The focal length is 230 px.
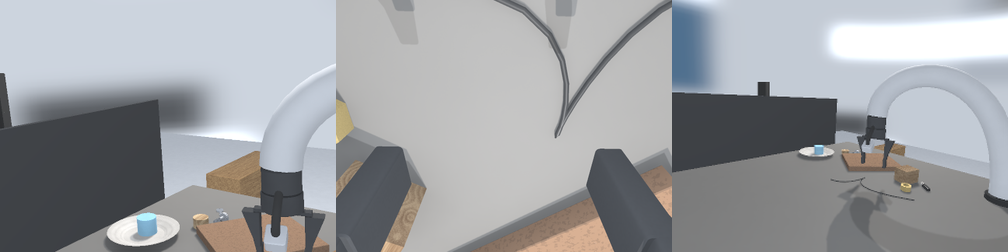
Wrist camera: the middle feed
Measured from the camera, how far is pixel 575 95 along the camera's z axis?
0.146 m

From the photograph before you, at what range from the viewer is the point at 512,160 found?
17.2cm

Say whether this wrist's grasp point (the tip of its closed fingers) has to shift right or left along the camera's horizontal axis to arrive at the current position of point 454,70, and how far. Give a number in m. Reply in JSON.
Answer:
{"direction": "left", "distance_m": 0.027}

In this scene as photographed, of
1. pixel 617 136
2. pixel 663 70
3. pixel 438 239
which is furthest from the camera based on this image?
pixel 438 239

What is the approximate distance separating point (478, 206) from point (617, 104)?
134 millimetres

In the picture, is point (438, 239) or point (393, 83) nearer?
point (393, 83)

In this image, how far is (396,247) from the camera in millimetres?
145

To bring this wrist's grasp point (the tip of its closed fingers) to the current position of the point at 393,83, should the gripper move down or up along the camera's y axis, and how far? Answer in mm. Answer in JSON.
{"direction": "up", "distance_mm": 42}

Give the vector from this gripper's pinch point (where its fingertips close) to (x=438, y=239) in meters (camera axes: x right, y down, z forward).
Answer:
(-0.061, 0.092, 0.132)

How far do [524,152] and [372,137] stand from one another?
107 mm

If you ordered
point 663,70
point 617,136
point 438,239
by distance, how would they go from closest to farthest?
1. point 663,70
2. point 617,136
3. point 438,239

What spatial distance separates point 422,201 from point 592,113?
0.497 feet

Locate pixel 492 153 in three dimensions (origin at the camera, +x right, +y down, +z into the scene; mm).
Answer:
(-9, 20, 169)

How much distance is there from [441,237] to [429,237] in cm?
1.1

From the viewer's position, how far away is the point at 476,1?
0.120 m

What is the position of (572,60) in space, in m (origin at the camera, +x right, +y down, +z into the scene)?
(0.040, -0.038, 0.135)

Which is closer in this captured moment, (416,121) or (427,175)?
(416,121)

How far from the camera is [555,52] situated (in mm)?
130

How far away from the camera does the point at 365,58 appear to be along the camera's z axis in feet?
0.442

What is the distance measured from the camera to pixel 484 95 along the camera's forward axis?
146 mm

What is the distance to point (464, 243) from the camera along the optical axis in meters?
0.225

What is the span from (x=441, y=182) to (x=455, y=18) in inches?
4.73

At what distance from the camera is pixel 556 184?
0.185 m

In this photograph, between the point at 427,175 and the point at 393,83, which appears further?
the point at 427,175

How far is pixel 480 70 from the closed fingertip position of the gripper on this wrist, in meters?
0.070

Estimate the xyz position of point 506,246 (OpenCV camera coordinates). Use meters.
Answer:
(0.002, 0.107, 0.208)

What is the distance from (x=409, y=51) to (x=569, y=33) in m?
0.090
